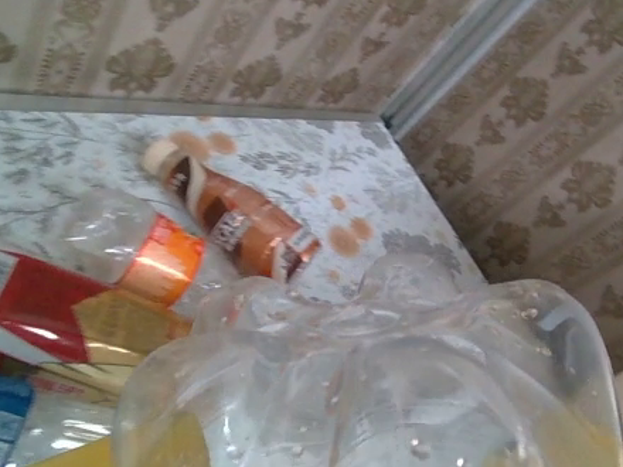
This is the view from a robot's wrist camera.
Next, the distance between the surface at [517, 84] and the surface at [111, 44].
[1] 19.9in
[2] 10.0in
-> [1] 19.9in
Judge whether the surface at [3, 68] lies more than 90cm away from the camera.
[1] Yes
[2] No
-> [2] No
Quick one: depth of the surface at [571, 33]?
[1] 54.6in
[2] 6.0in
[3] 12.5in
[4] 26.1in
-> [4] 26.1in
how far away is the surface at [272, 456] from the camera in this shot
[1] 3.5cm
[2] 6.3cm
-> [2] 6.3cm
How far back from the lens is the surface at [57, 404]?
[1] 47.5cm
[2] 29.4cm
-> [2] 29.4cm
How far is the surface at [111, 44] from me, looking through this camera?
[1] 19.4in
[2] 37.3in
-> [1] 19.4in
